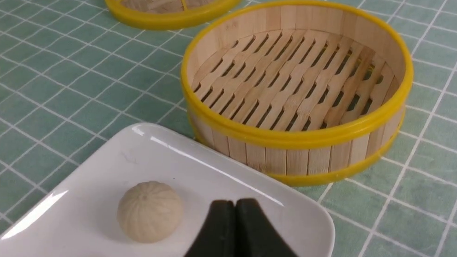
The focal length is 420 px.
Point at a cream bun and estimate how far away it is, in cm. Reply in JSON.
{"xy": [149, 211], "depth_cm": 33.0}
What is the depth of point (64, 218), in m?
0.37
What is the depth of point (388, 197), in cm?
35.9
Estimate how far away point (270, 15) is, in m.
0.50
